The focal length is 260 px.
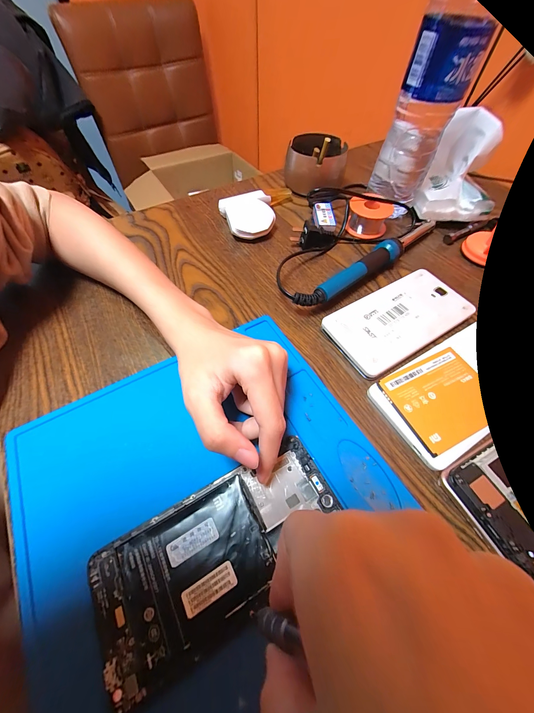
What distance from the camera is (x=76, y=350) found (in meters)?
0.24

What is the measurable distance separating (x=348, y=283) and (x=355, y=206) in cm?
12.5

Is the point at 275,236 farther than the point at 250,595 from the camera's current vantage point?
Yes

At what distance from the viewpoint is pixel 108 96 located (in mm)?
786

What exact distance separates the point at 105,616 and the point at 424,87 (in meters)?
0.47

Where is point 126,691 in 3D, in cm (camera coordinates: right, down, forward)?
(-6.9, 16.3, 12.8)

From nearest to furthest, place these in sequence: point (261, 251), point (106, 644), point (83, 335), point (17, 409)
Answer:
point (106, 644) < point (17, 409) < point (83, 335) < point (261, 251)

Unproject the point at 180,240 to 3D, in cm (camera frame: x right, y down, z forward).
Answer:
(-10.7, -14.4, 32.6)

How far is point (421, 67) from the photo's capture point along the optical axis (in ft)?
0.80

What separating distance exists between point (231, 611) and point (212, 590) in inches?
0.57

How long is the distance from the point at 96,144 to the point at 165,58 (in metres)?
0.36

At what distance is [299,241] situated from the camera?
31.7 cm

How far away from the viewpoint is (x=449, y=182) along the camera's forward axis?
327 mm

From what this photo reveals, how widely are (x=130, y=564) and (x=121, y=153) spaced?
117.4 centimetres

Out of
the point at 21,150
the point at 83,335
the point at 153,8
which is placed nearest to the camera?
the point at 83,335

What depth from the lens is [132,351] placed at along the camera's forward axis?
9.39 inches

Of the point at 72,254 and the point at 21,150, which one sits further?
the point at 21,150

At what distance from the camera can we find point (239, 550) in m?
0.16

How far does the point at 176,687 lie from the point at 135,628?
34 millimetres

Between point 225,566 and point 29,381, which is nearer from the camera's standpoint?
point 225,566

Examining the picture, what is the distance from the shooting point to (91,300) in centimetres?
27.1

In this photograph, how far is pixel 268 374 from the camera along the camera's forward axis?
5.98 inches

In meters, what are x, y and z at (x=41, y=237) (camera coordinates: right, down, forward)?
(-0.221, -0.116, 0.256)
